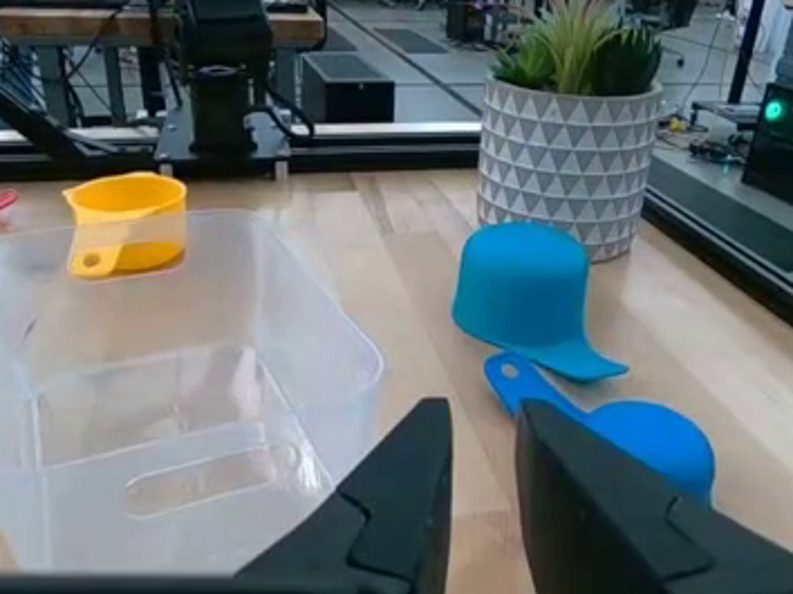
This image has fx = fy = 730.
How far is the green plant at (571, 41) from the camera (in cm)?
51.7
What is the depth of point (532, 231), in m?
0.429
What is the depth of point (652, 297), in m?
0.504
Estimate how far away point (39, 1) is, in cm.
175.1
